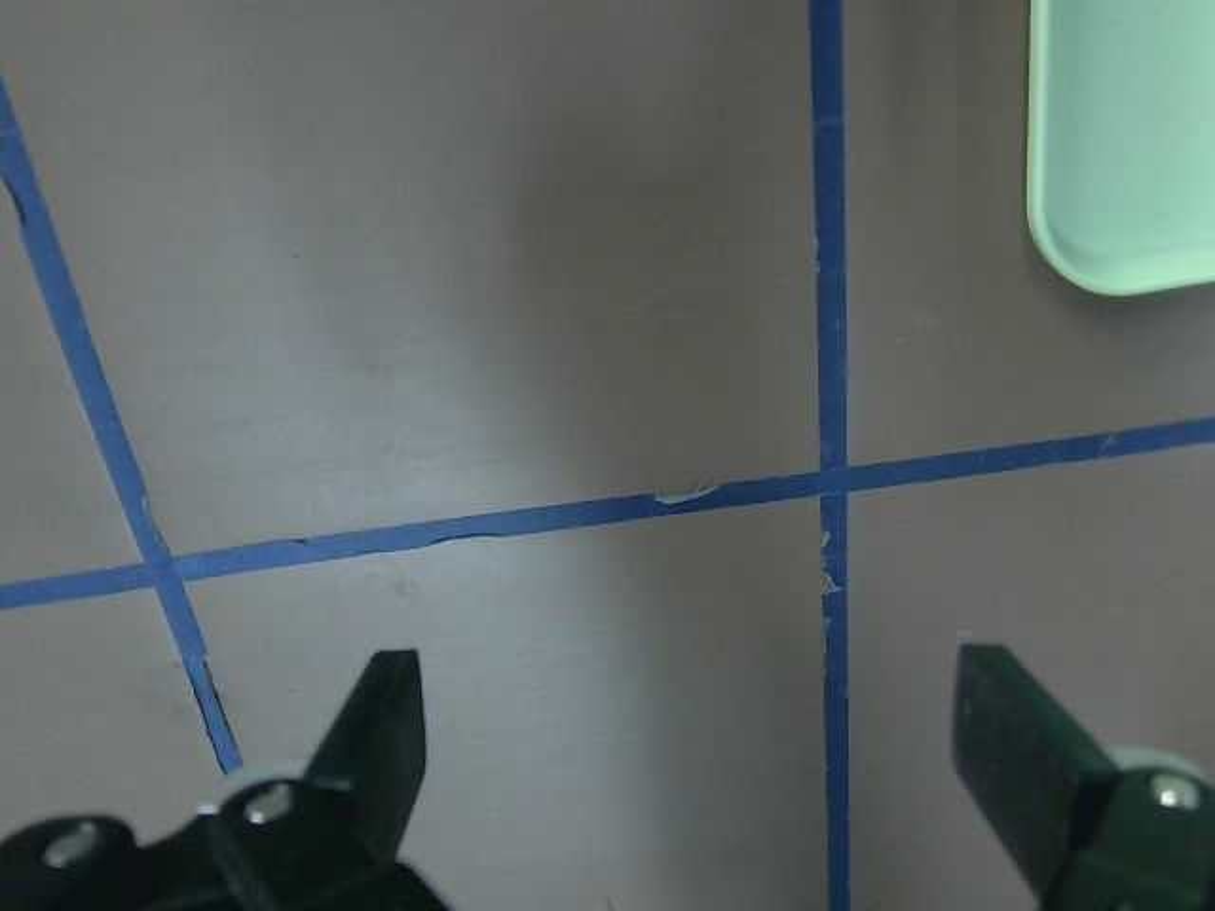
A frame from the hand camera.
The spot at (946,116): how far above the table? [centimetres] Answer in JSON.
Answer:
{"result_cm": 0.0}
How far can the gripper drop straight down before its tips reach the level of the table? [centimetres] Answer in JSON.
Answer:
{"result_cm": 15.1}
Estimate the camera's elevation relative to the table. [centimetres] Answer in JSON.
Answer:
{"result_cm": 28.2}
